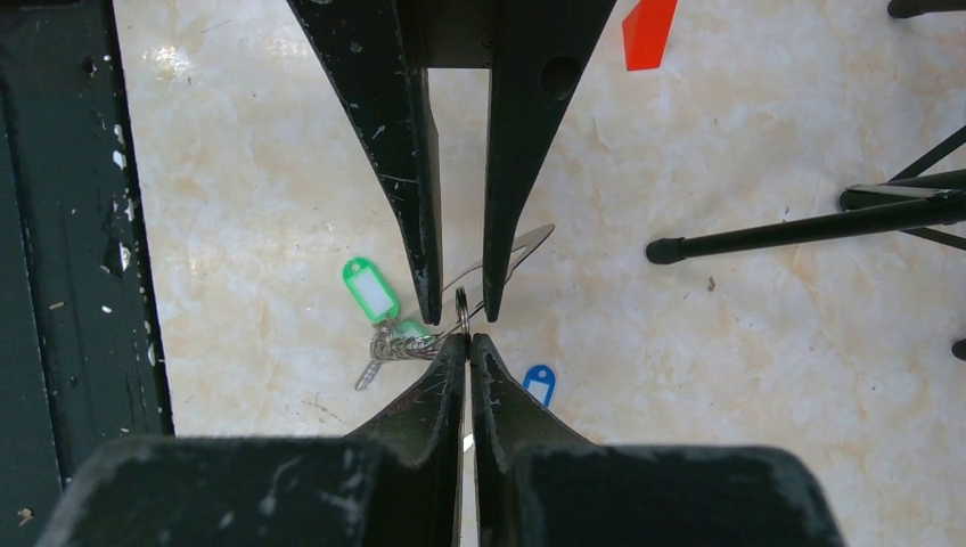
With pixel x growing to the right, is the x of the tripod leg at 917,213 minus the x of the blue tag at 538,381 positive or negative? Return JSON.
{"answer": "positive"}
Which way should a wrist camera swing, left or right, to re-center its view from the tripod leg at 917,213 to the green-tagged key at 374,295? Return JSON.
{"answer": "left"}
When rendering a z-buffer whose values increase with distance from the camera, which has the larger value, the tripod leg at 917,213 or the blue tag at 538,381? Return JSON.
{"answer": "the blue tag"}
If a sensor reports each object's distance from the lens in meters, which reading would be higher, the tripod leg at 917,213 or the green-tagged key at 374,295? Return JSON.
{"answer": "the green-tagged key"}
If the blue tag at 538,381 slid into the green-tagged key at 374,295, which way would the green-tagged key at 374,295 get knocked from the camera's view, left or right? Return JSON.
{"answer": "left"}
